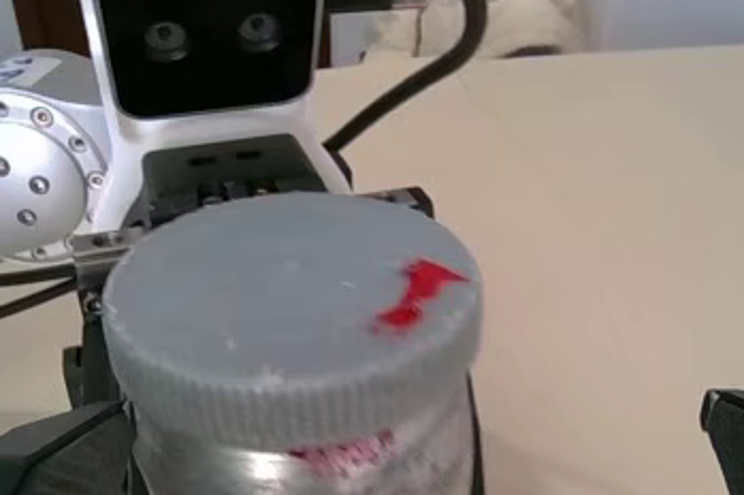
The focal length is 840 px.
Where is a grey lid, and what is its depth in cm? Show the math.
Pixel: (256, 327)
Edge pixels: (105, 322), (480, 322)
Span in the image = 480 - 105 = 375 px
True span ≈ 4.5 cm
Depth = focal length × true span / span in the image = 840 × 4.5 / 375 = 10.1 cm
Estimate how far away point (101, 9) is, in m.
0.146
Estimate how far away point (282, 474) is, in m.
0.098
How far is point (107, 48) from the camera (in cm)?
15.4
